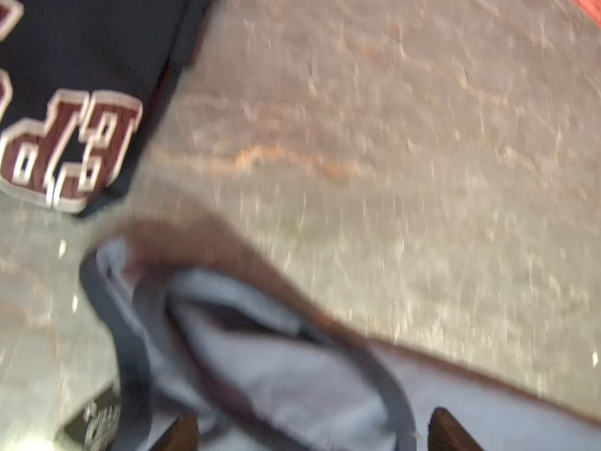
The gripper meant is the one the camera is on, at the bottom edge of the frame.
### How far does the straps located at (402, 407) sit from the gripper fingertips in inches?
6.6

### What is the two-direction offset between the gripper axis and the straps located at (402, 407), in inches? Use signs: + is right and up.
2.6, -4.6

